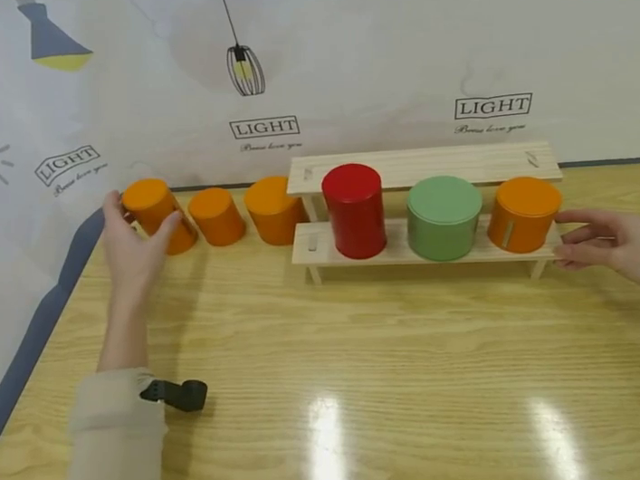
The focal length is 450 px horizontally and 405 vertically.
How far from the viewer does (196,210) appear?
0.594 m

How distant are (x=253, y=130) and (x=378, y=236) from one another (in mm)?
248

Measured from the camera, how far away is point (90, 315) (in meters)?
0.598

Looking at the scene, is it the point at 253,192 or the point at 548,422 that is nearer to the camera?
the point at 548,422

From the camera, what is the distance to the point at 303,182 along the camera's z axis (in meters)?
0.528

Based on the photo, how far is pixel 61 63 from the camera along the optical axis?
50.3cm

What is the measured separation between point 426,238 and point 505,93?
0.771ft

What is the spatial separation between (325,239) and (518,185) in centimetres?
21.9

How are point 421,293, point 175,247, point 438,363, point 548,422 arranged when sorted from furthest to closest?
point 175,247
point 421,293
point 438,363
point 548,422

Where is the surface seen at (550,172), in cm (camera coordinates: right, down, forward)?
(24.3, -7.9, 47.7)

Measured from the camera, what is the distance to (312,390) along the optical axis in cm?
47.9

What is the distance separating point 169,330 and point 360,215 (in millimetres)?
281

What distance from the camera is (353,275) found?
1.811 feet

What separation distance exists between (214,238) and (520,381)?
1.315 ft

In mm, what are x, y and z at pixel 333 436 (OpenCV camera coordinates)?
(12, 208, 449)

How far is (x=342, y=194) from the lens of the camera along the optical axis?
450 millimetres

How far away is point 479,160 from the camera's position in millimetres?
508

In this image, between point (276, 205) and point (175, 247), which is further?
point (175, 247)

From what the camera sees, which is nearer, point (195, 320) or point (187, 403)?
point (187, 403)

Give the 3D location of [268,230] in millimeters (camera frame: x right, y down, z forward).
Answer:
(-67, -14, 590)

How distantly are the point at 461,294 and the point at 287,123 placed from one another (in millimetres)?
324

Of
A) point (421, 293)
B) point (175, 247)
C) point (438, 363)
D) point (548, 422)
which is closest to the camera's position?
point (548, 422)

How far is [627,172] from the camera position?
609mm
